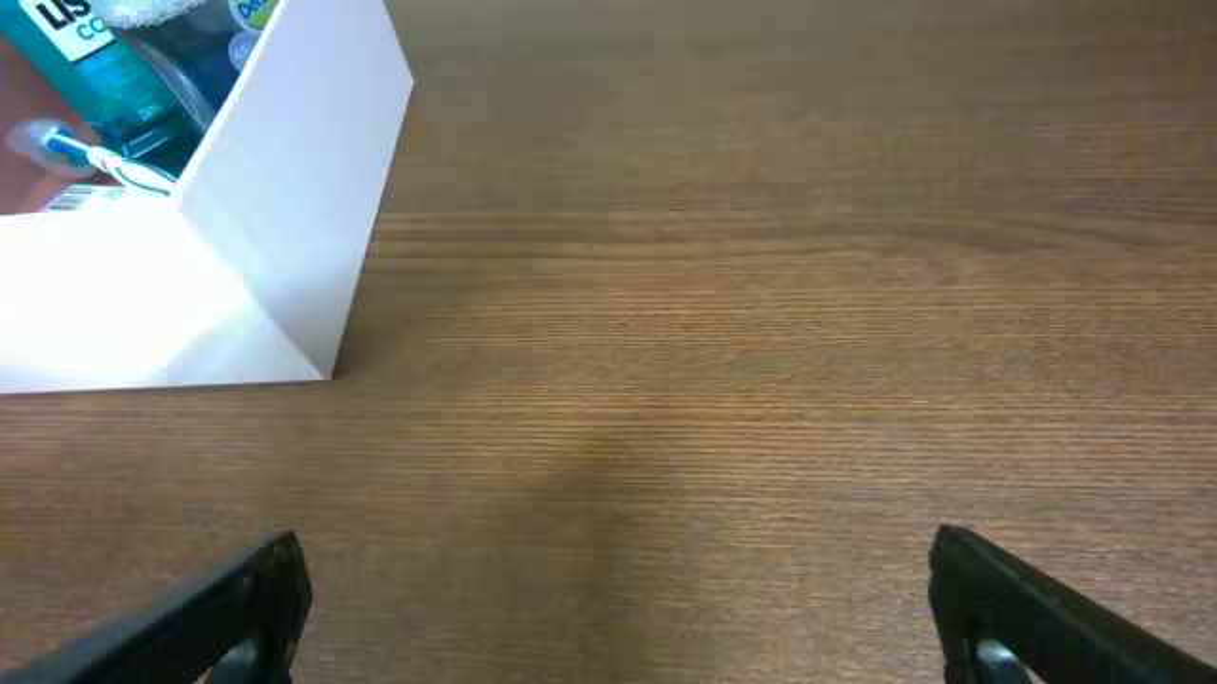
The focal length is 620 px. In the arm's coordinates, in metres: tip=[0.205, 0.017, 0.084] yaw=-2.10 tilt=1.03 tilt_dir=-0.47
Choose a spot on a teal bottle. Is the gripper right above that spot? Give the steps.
Teal bottle: pixel (99, 75)
Going straight down, the gripper lands at: (633, 652)
Offset right in the image: about -0.209 m
Offset up in the image: about 0.203 m
Image right, in the arm's axes = (cos(yaw), sin(yaw)) = (cos(-2.10), sin(-2.10)) = (-0.505, -0.863)
Image up, in the arm's axes = (-sin(yaw), cos(yaw)) = (0.863, -0.505)
Move = offset right * image right + offset up * image up = -0.209 * (-0.505, -0.863) + 0.203 * (0.863, -0.505) = (0.281, 0.078) m
New position = tip + move = (0.205, 0.017) + (0.281, 0.078) = (0.486, 0.095) m
Distance to move = sqrt(0.281^2 + 0.078^2) = 0.292 m
Lined up (within 0.02 m)? 0.292 >= 0.02, so no
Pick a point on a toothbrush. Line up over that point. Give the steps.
Toothbrush: pixel (44, 141)
Going straight down, the gripper lands at: (633, 652)
Offset right in the image: about -0.257 m
Offset up in the image: about 0.200 m
Image right, in the arm's axes = (cos(yaw), sin(yaw)) = (cos(-2.10), sin(-2.10)) = (-0.505, -0.863)
Image up, in the arm's axes = (-sin(yaw), cos(yaw)) = (0.863, -0.505)
Move = offset right * image right + offset up * image up = -0.257 * (-0.505, -0.863) + 0.200 * (0.863, -0.505) = (0.302, 0.121) m
New position = tip + move = (0.205, 0.017) + (0.302, 0.121) = (0.507, 0.138) m
Distance to move = sqrt(0.302^2 + 0.121^2) = 0.325 m
Lined up to begin with (within 0.02 m)? 0.325 >= 0.02, so no
